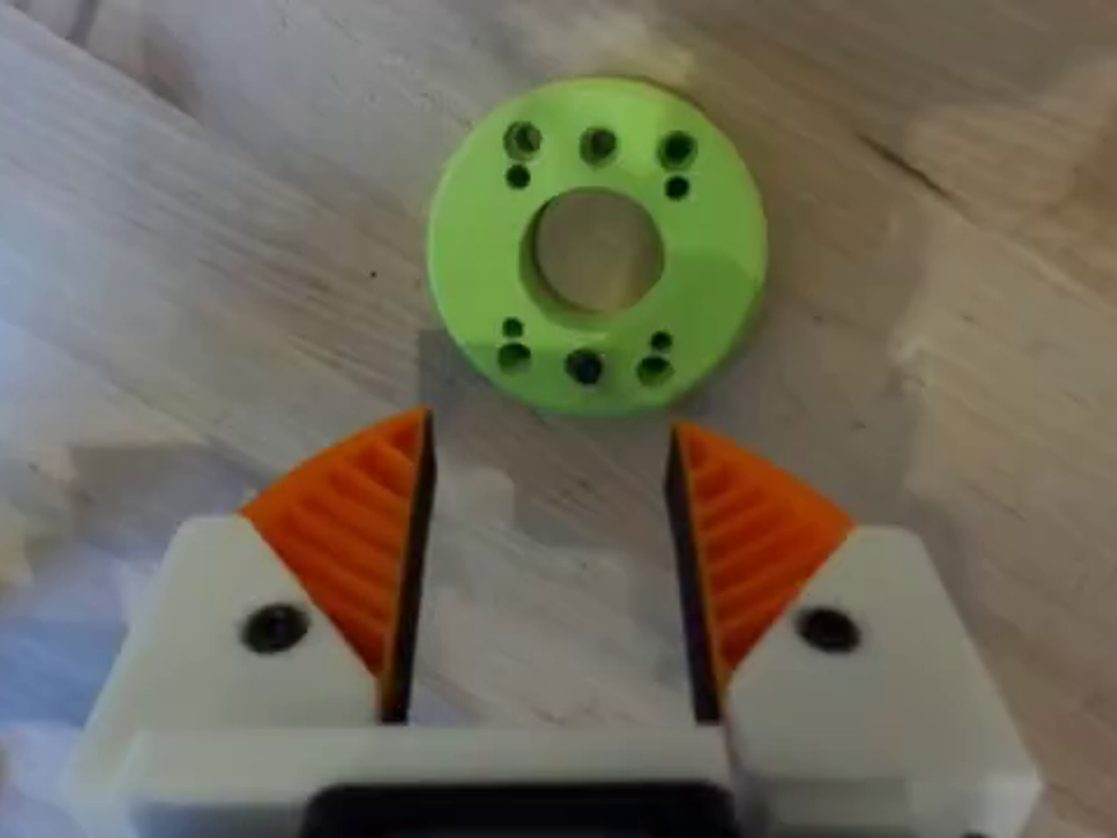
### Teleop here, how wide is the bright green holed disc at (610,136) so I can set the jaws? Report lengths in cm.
8.6 centimeters

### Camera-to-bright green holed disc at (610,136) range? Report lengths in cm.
21.2 centimeters

